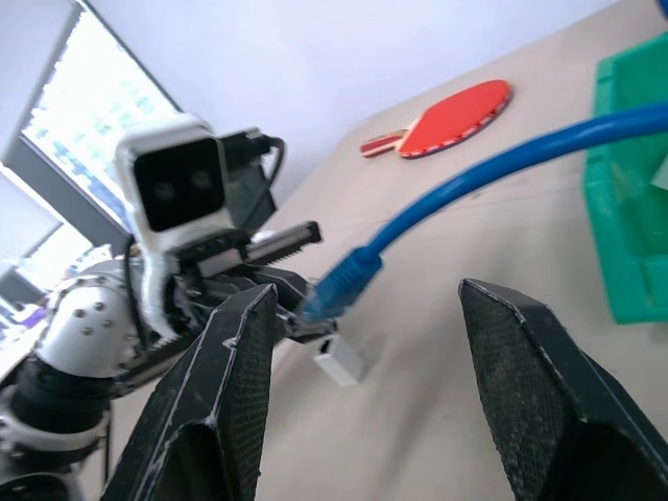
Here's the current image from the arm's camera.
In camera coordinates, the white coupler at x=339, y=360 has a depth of 28 cm.
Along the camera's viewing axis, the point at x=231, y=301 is 8 cm out.
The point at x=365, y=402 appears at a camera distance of 26 cm.
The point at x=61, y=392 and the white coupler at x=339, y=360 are 18 cm apart.
